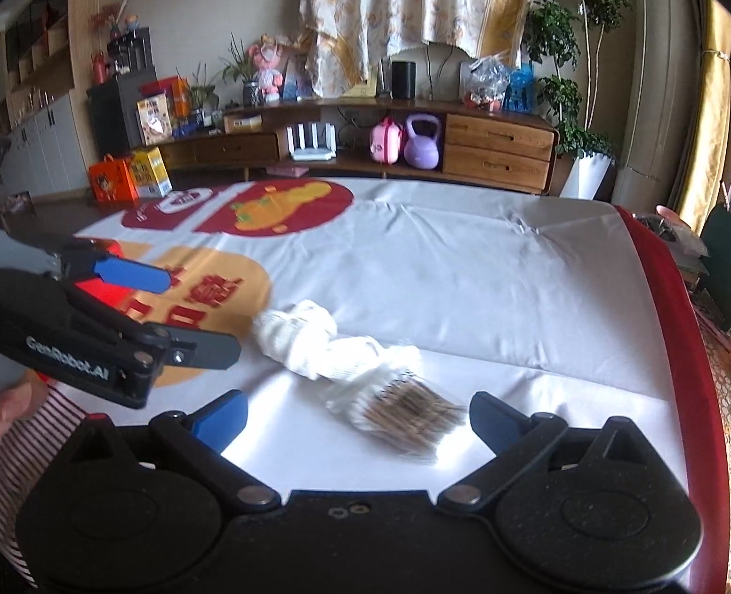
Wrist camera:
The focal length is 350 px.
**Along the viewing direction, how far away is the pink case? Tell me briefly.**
Somewhere near 155.5 cm.

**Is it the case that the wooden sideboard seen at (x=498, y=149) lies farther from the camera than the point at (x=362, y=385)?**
yes

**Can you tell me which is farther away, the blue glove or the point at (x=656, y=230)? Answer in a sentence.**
I can't see the blue glove here.

